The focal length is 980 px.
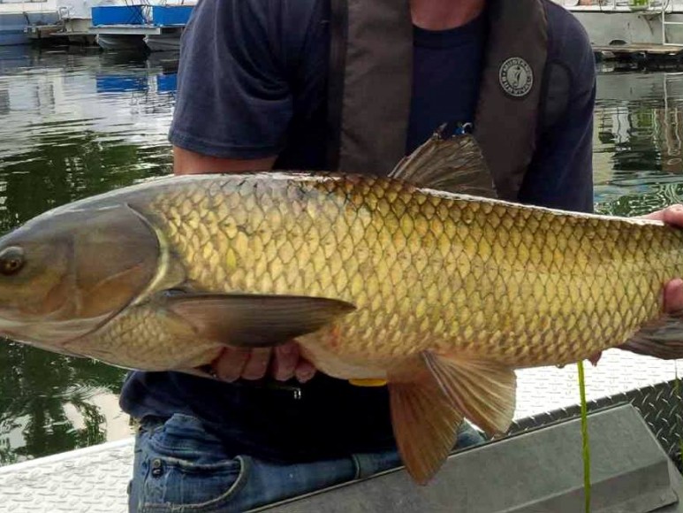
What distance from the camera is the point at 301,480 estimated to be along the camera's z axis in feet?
8.19

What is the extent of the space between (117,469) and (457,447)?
3.39ft

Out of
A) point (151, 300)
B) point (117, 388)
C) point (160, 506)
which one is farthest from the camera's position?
point (117, 388)

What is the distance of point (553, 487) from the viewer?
253cm

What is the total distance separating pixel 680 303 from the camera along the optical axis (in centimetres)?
230

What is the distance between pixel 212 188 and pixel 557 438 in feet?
4.06

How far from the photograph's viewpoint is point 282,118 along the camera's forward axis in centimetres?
240

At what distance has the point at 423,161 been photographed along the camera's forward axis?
7.13 feet

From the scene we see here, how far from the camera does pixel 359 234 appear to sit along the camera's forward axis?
2.02 m

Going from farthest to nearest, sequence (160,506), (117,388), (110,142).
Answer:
1. (110,142)
2. (117,388)
3. (160,506)

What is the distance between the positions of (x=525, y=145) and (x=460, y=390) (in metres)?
0.77

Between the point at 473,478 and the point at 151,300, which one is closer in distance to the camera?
the point at 151,300

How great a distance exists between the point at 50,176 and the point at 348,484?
1323cm

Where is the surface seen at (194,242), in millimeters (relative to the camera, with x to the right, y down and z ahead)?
(-288, -27, 1932)

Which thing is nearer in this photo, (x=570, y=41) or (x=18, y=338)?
(x=18, y=338)

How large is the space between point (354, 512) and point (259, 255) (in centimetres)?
78

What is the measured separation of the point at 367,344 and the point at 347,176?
36cm

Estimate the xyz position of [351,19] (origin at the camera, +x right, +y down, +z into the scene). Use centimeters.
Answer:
(2, -58, 240)

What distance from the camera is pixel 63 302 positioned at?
1898mm

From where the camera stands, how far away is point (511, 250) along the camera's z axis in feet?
7.06

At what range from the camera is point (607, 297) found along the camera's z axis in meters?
2.22

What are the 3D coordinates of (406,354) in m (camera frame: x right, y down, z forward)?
(0.13, 0.20, 2.04)

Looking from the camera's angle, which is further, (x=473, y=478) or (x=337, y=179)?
(x=473, y=478)
